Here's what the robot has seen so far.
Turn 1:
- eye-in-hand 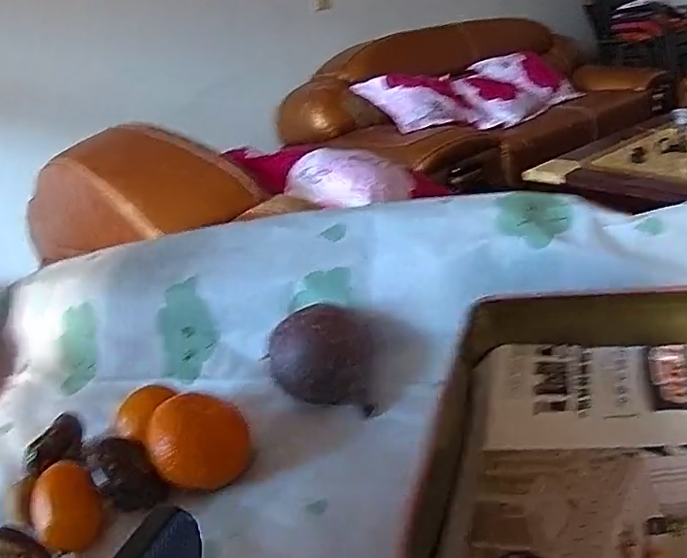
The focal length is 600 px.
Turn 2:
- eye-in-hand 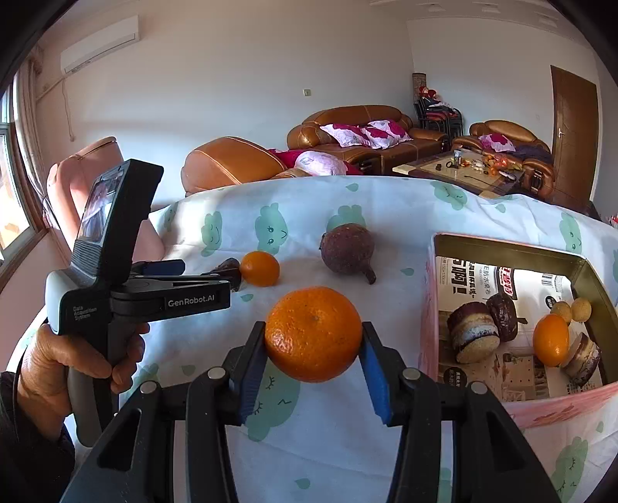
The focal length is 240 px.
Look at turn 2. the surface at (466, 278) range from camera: 18.8 cm
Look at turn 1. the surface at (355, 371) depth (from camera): 27.7 cm
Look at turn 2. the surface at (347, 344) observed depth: 9.7 cm
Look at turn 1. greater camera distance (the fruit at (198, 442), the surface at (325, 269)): the surface at (325, 269)
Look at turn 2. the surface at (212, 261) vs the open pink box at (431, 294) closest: the open pink box at (431, 294)
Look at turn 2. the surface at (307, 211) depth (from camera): 25.9 cm
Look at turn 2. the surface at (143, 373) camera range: 15.8 cm
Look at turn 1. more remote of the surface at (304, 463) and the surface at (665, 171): the surface at (665, 171)
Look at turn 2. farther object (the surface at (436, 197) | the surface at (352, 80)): the surface at (352, 80)
